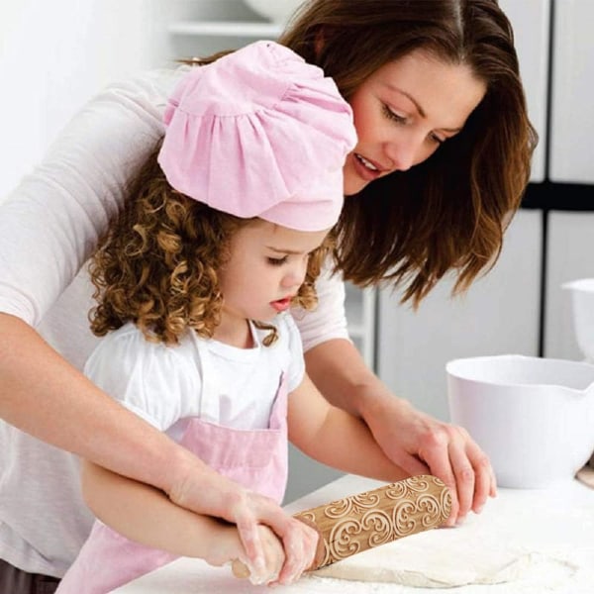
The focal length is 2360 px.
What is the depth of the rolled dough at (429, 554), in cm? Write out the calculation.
Opposite edges: (317, 574), (553, 558)
Physical span: about 23.3 cm
Span in the image = sqrt((553 - 317)^2 + (574 - 558)^2) = 237 px
Distance from the camera = focal length * physical span / span in the image = 2360 * 23.3 / 237 = 232.0 cm
